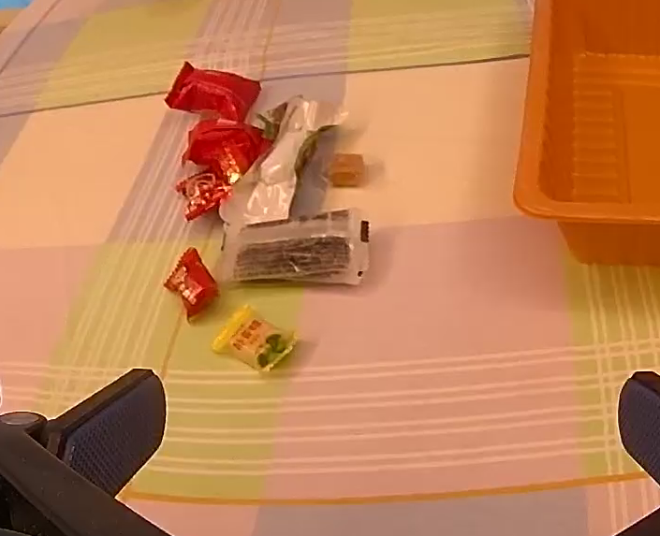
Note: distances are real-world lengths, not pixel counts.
(1) what is distance between point (406, 143) and point (613, 252)
Solution: 17.3 centimeters
(2) Which is farther out, point (139, 217) or point (101, 135)?
Solution: Point (101, 135)
(3) Point (98, 68) and point (613, 252): which is further from the camera?
Solution: Point (98, 68)
(4) Give the depth of point (406, 143) relative to the camera.
Solution: 46.9 centimeters
(5) From the camera, how far is point (64, 240)?
Solution: 46.7 centimeters
(6) Tell me if point (351, 85) is nearer to the camera than 80 centimeters. Reply YES or NO.
Solution: YES
(7) From point (101, 135), how far is point (139, 217)?
Solution: 11.9 centimeters
(8) Distance, point (64, 240) to point (98, 68)?
Solution: 22.9 centimeters
